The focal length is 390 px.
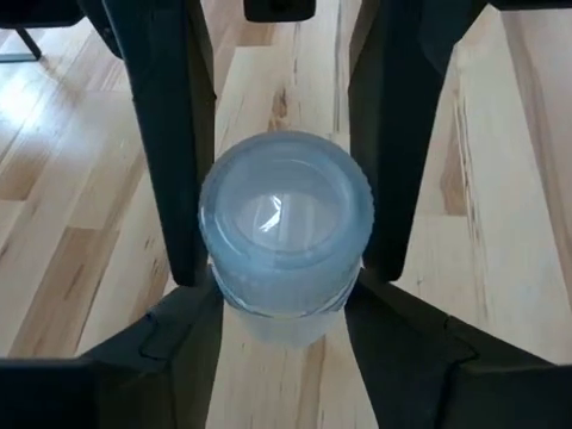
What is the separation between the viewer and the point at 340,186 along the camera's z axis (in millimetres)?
78

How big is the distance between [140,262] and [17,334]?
0.084 metres

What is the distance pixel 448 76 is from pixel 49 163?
31.6 centimetres

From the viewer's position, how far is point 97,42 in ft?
1.221

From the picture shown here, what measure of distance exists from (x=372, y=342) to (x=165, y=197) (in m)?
0.056

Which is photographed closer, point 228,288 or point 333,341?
point 228,288

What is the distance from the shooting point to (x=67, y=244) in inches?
9.86

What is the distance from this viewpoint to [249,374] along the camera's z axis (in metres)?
0.199

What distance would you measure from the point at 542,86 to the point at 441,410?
295 millimetres

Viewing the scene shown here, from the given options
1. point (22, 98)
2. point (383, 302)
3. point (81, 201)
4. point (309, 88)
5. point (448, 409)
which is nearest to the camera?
point (448, 409)

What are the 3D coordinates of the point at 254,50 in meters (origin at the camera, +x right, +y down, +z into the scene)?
(-0.028, -0.144, 0.339)

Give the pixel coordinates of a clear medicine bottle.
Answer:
[283, 227]

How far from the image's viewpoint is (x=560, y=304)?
206 millimetres

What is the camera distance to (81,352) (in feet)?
0.694

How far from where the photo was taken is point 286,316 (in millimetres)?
85

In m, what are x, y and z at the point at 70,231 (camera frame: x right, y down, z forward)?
(-0.149, 0.012, 0.256)

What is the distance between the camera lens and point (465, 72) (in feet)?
0.986
